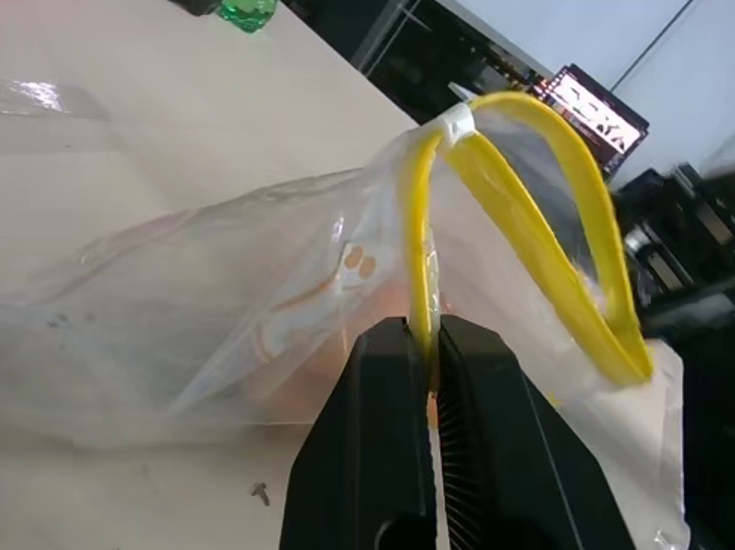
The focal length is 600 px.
Estimate the real-world distance between pixel [591, 469] and pixel [81, 474]. (Unit: cm) Write numbers in words. Fourteen centimetres.
Depth to pixel [471, 386], please. (Unit: cm) Write numbers in words. Seven centimetres.
Between pixel [81, 474] and pixel [359, 347], what's closest to the camera? Pixel [359, 347].
Please identify which of pixel [29, 77] and pixel [574, 457] is nearest the camera. Pixel [574, 457].
I need to know: is pixel [591, 469] over 10 centimetres from the camera? Answer yes or no. No.
what is distance of pixel [38, 59] to the camera
(Unit: cm) Write numbers in words. Thirty-one centimetres.
How far is pixel [574, 457] away from pixel [38, 59] in cm? Write numbers in words. Thirty-four centimetres.
what's the real distance pixel [29, 77] to pixel [359, 347]
(Unit: cm) Write numbers in words. Twenty-nine centimetres.
